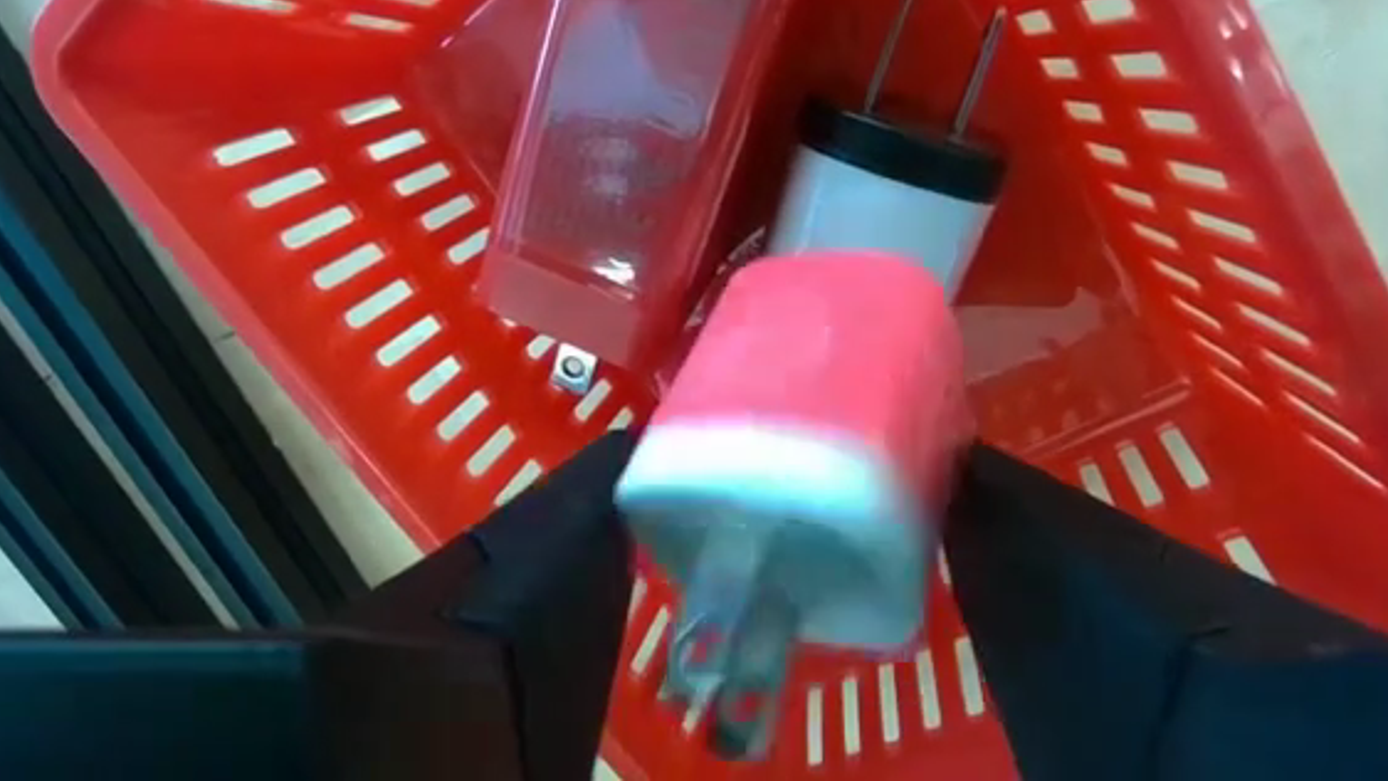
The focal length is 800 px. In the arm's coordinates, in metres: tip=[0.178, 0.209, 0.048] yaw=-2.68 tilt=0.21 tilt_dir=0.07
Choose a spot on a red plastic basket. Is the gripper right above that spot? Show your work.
Red plastic basket: pixel (1204, 381)
Where the gripper would land: (785, 481)
Gap right in the picture ≈ 0.065 m
Gap up in the picture ≈ 0.006 m
Picture right, in the arm's axes = (cos(yaw), sin(yaw)) = (cos(-2.68), sin(-2.68)) = (-0.895, -0.445)
Picture up, in the arm's axes = (-sin(yaw), cos(yaw)) = (0.445, -0.895)
Move = gap right · picture right + gap up · picture up = 0.065 · (-0.895, -0.445) + 0.006 · (0.445, -0.895) = (-0.056, -0.034) m
Target = tip + move = (0.178, 0.209) + (-0.056, -0.034) = (0.122, 0.175) m
Distance to move = √((-0.056)² + (-0.034)²) = 0.066 m
Lined up (within 0.02 m)? 0.066 ≥ 0.02, so no
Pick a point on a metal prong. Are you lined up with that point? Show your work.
Metal prong: pixel (994, 25)
Where the gripper would land: (785, 481)
Gap right in the picture ≈ 0.027 m
Gap up in the picture ≈ 0.060 m
Picture right, in the arm's axes = (cos(yaw), sin(yaw)) = (cos(-2.68), sin(-2.68)) = (-0.895, -0.445)
Picture up, in the arm's axes = (-sin(yaw), cos(yaw)) = (0.445, -0.895)
Move = gap right · picture right + gap up · picture up = 0.027 · (-0.895, -0.445) + 0.060 · (0.445, -0.895) = (0.003, -0.066) m
Target = tip + move = (0.178, 0.209) + (0.003, -0.066) = (0.181, 0.143) m
Distance to move = √(0.003² + (-0.066)²) = 0.066 m
Lined up (within 0.02 m)? 0.066 ≥ 0.02, so no
